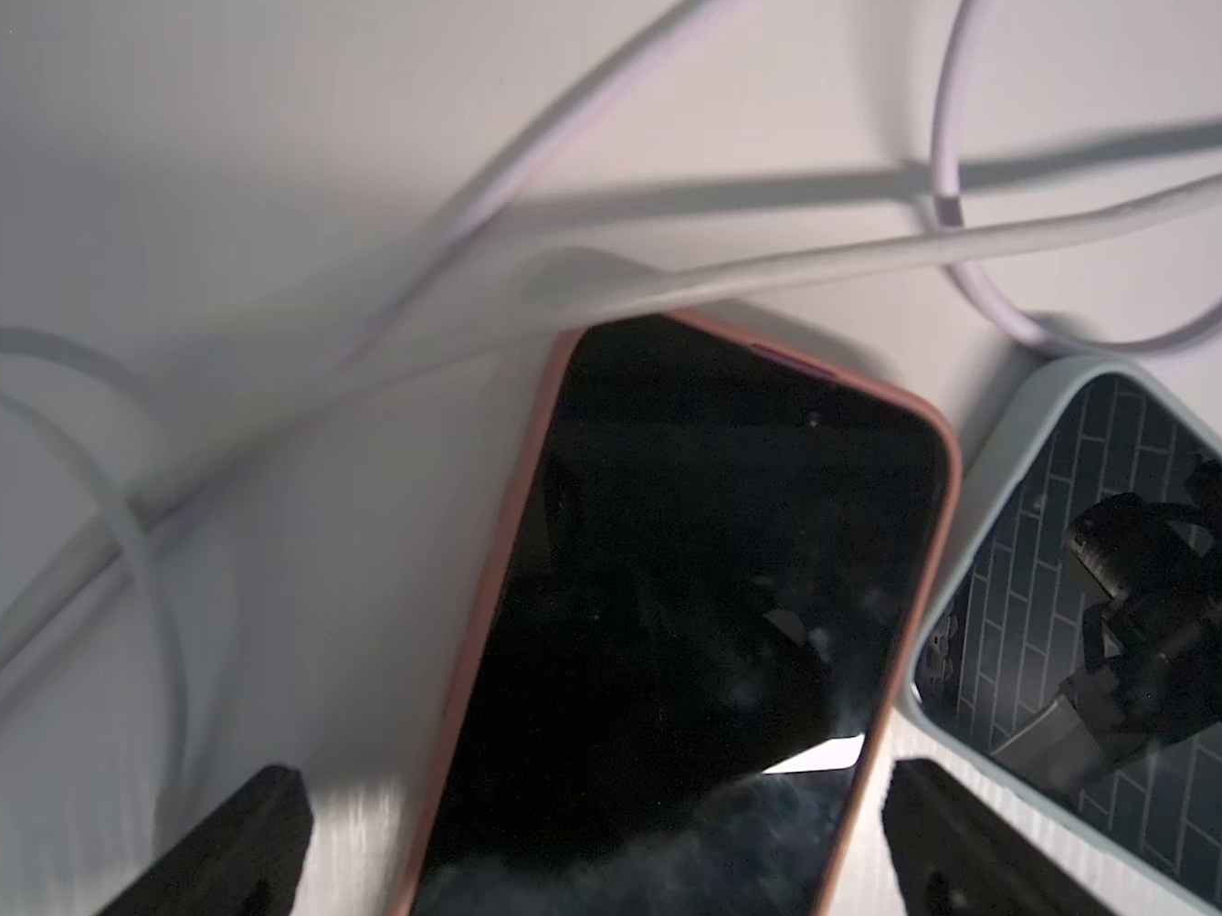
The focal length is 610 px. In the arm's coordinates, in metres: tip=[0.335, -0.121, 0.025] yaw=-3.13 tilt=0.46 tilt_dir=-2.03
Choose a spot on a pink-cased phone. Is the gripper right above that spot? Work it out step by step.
Pink-cased phone: at (690, 594)
Where the gripper would land: (600, 742)
Offset right in the image ≈ 0.015 m
Offset up in the image ≈ 0.021 m
Image right, in the arm's axes = (cos(yaw), sin(yaw)) = (cos(-3.13), sin(-3.13)) = (-1.000, -0.012)
Image up, in the arm's axes = (-sin(yaw), cos(yaw)) = (0.012, -1.000)
Move = offset right × image right + offset up × image up = 0.015 × (-1.000, -0.012) + 0.021 × (0.012, -1.000) = (-0.015, -0.021) m
Target = tip + move = (0.335, -0.121) + (-0.015, -0.021) = (0.320, -0.142) m
Distance to move = √((-0.015)² + (-0.021)²) = 0.026 m
Lined up (within 0.02 m)? 0.026 ≥ 0.02, so no
